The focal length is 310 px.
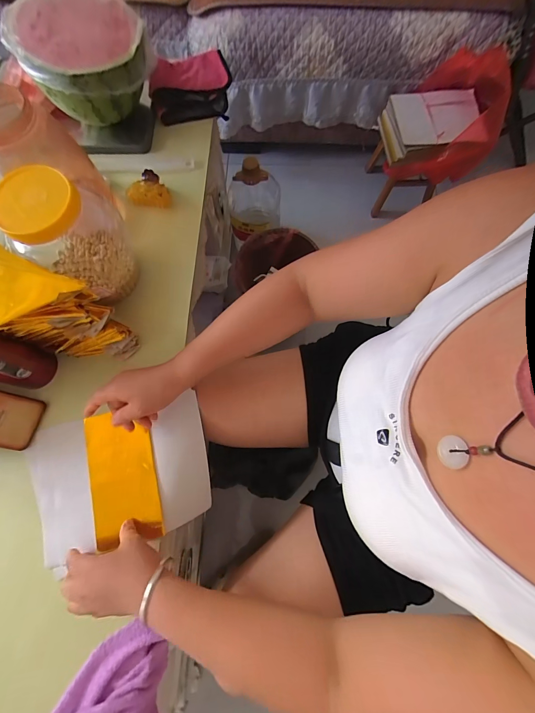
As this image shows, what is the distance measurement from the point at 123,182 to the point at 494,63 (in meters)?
0.950

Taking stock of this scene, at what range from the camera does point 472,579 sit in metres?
0.222

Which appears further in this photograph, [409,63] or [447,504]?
[409,63]

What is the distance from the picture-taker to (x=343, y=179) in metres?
1.205

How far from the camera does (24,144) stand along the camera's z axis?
399mm

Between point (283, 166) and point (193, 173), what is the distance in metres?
0.762

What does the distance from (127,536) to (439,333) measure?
42.3 cm

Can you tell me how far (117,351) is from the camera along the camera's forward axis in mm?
484

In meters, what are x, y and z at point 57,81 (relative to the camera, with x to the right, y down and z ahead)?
(-0.325, -0.425, 0.483)

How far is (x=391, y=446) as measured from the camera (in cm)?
30.7

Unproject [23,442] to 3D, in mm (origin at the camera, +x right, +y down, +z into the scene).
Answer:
(-362, 127, 464)

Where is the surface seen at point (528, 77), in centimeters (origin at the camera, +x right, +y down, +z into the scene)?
(79.7, -85.0, 95.1)

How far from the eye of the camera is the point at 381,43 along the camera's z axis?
84.8 cm

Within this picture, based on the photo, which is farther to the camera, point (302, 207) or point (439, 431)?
point (302, 207)

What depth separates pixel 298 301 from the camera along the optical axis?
1.360 ft

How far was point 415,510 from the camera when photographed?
27.1 cm

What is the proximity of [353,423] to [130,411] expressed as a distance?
277 mm

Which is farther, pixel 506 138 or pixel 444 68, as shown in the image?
pixel 506 138

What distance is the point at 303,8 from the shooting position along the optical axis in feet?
2.639

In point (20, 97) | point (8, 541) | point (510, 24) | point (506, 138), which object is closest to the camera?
point (20, 97)

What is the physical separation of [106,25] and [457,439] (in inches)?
29.53

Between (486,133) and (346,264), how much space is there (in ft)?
2.878

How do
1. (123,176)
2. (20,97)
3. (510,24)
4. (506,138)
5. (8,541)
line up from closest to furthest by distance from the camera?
1. (20,97)
2. (8,541)
3. (123,176)
4. (510,24)
5. (506,138)
